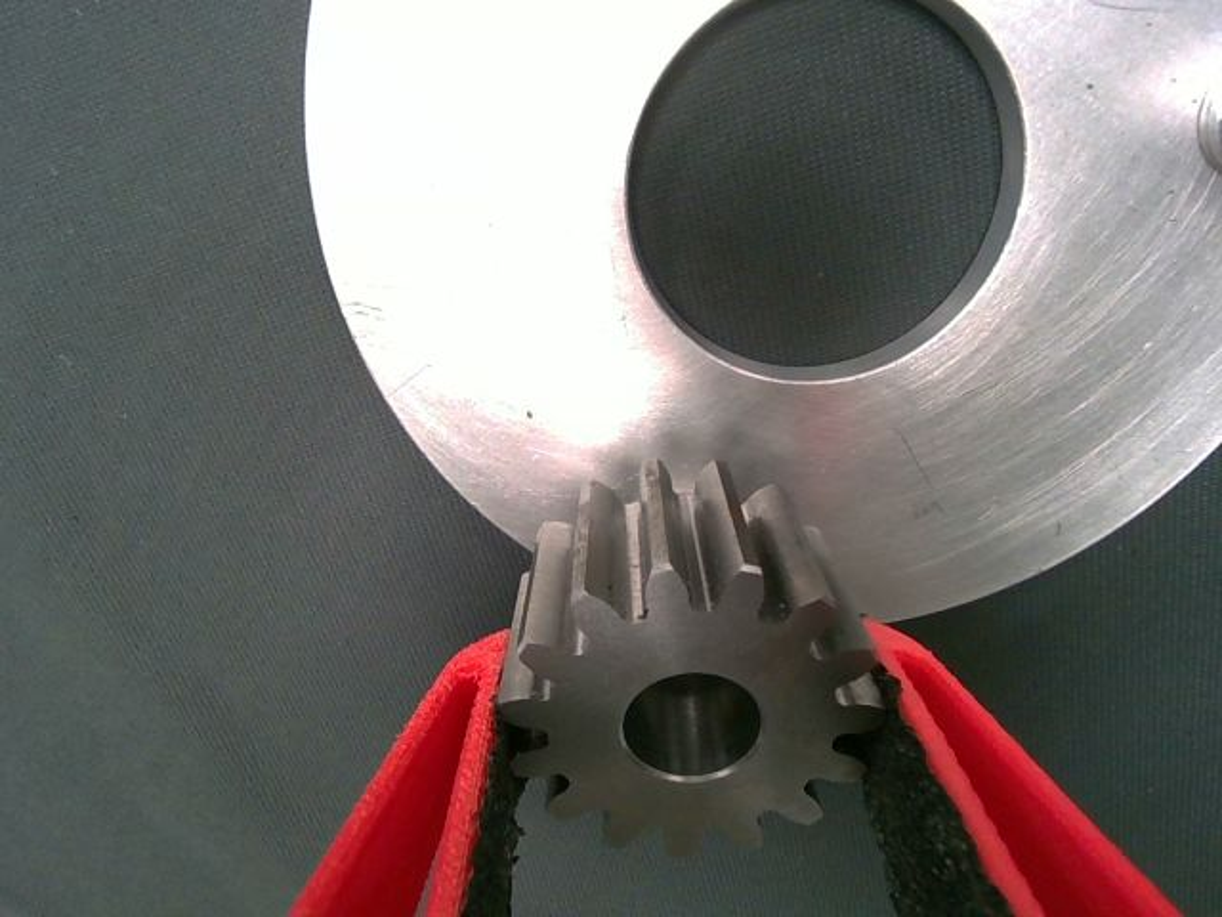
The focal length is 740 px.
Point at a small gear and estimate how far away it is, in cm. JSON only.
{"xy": [690, 667], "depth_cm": 7.6}
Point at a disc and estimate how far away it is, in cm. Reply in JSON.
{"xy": [961, 457], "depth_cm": 10.7}
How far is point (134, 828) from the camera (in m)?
0.162
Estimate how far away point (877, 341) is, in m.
0.107
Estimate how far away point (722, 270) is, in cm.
10.6
